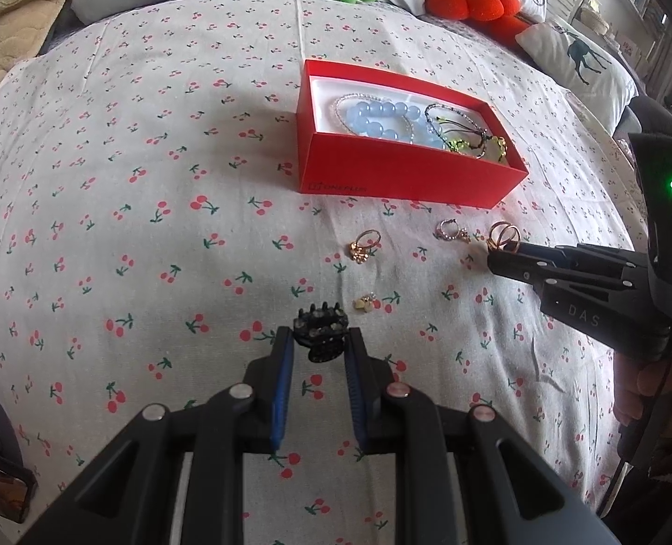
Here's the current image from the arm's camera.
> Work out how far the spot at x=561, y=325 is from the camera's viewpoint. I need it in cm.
19.1 cm
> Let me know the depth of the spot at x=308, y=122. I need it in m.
0.162 m
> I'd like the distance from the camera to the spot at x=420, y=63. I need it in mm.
312 mm
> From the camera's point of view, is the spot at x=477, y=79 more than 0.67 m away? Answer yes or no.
No
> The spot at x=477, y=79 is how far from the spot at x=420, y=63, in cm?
12.2 cm
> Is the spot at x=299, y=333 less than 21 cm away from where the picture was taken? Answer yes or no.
Yes
